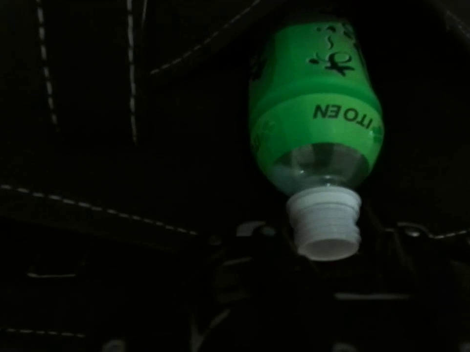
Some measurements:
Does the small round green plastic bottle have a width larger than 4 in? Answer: No.
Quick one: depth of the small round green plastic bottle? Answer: 6.3 in.
